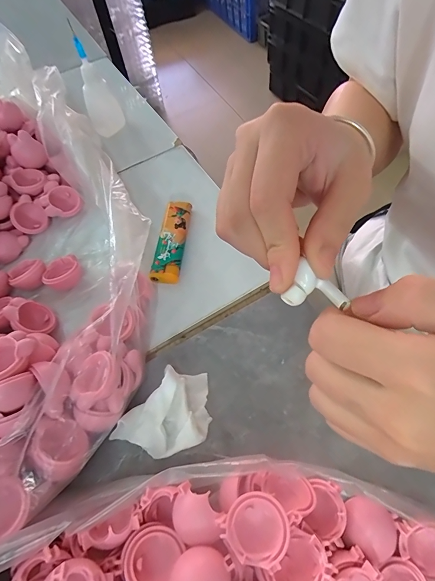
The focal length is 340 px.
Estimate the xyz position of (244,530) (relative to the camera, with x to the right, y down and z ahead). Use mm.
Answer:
(14, 120, 168)

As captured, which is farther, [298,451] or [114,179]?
[114,179]

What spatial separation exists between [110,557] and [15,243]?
9.67 inches

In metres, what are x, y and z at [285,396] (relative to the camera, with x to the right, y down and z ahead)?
(0.046, 0.070, 0.224)

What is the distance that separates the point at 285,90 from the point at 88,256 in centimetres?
163.9

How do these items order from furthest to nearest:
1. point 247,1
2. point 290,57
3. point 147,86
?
point 247,1, point 147,86, point 290,57

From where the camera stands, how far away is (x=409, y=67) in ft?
0.81

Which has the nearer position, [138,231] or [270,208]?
[270,208]

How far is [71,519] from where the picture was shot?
164 mm

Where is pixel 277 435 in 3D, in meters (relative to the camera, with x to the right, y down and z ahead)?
(0.039, 0.092, 0.215)

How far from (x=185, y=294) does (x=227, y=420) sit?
0.324 feet

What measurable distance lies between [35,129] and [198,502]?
358mm

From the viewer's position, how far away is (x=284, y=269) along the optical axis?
5.92 inches

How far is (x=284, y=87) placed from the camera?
1.58 metres

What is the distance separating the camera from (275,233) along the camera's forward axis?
0.493 ft

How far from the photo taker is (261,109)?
2506mm

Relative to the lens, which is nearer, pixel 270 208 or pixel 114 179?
pixel 270 208

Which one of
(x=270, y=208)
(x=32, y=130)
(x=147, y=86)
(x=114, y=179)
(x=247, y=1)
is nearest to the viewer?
(x=270, y=208)

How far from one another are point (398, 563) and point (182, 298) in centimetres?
20.1

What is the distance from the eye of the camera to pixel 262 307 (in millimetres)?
257

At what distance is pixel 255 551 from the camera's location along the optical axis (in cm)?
16.1

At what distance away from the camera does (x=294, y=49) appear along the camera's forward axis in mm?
1420
